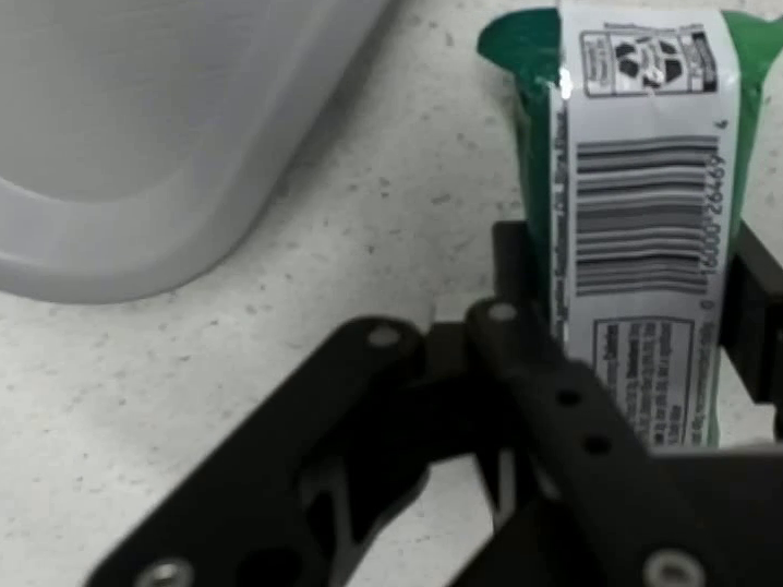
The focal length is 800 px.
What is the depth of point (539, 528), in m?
0.083
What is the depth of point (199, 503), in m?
0.087
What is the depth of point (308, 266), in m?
0.207
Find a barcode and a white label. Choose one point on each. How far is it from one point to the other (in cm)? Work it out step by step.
Barcode: at (649, 181), depth ~ 13.8 cm
White label: at (645, 130), depth ~ 13.4 cm
Gap in the image plane ~ 0.9 cm
Depth gap = 13.8 - 13.4 = 0.4 cm
Distance = sqrt(gap in the image plane**2 + depth gap**2) = sqrt(0.9**2 + 0.4**2) = 1.0 cm
